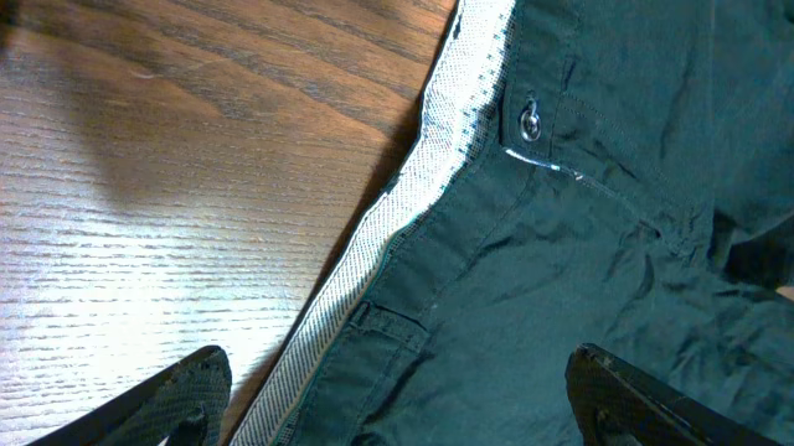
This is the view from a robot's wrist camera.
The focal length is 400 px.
As far as I can tell, the dark fabric at (602, 253) is 262mm from the camera.
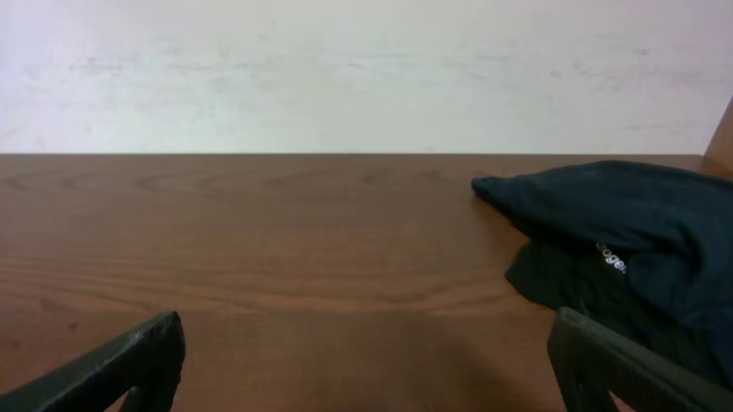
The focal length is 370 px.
As far as I can tell, the black garment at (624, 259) is 315mm from the camera.
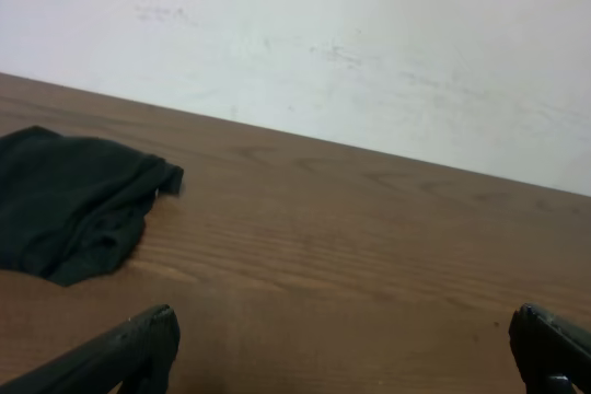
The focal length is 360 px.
As far as I can tell, the black garment at (77, 184) is 314mm from the camera.
